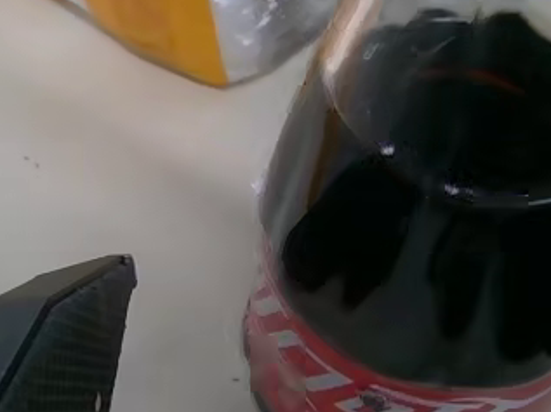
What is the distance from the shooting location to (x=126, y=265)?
10.1 centimetres

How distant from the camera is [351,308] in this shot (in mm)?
79

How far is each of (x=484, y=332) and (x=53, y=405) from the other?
4.8 cm

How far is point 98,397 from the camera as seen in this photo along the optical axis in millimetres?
86

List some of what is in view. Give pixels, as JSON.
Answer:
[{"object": "loose cola bottle", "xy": [444, 259]}]

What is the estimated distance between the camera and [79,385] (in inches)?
3.17

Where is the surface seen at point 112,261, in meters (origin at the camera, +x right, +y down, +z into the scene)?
(-0.023, 0.008, 0.097)

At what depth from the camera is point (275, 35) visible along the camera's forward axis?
0.240m

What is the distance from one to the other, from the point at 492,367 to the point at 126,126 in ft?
0.571

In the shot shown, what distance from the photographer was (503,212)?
0.068 metres

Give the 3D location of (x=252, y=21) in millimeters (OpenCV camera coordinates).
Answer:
(-7, -61, 229)

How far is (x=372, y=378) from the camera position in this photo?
0.085 meters

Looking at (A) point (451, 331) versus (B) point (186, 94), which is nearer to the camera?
(A) point (451, 331)

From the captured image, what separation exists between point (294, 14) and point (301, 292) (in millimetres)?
177

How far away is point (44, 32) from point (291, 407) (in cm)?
20.5

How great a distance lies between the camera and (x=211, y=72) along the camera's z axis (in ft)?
0.769

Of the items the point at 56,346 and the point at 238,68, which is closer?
the point at 56,346
